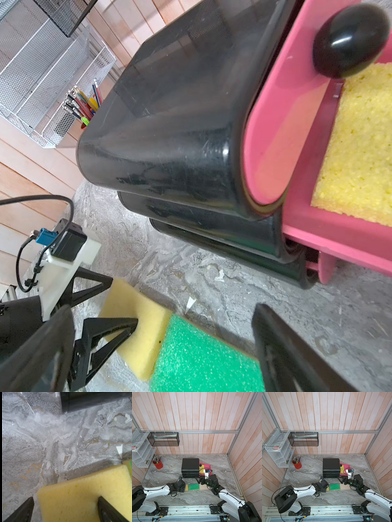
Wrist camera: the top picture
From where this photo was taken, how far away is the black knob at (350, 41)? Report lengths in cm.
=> Around 11.8 cm.
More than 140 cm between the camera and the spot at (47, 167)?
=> no
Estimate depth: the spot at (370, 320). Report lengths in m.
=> That's 0.188 m.
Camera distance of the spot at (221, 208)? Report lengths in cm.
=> Roughly 11.4 cm from the viewpoint.
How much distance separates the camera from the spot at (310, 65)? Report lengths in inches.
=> 5.0 in, roughly.
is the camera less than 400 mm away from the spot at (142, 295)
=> yes
